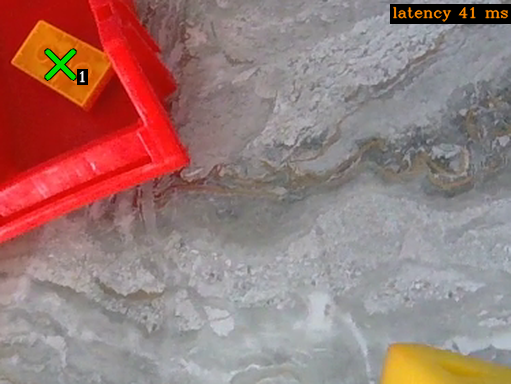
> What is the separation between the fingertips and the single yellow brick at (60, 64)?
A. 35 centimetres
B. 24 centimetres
B.
